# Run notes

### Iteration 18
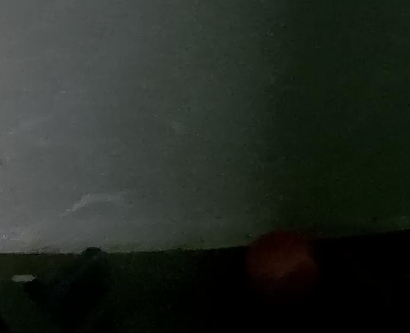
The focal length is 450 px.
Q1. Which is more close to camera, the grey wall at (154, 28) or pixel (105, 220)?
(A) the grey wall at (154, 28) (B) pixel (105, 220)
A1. (A)

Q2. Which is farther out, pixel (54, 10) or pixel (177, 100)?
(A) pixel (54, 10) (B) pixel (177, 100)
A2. (B)

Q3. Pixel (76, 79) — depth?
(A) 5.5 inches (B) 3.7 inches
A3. (A)

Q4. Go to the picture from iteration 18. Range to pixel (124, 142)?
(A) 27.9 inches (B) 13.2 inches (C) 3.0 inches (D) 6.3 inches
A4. (D)


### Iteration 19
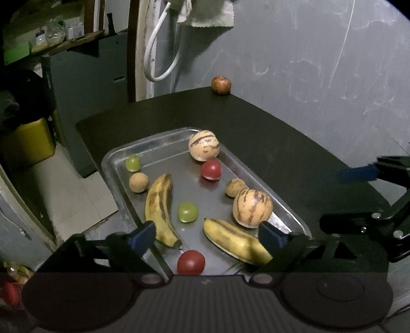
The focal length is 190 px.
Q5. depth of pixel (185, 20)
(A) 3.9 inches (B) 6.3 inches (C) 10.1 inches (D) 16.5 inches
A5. (D)

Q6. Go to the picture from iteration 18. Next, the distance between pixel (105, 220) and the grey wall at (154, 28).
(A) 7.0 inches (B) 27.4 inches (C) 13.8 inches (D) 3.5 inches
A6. (D)

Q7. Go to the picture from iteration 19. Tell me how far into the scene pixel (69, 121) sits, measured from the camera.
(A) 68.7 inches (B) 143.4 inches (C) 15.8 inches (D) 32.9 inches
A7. (D)

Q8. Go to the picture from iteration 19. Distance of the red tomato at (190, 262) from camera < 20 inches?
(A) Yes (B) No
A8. (A)

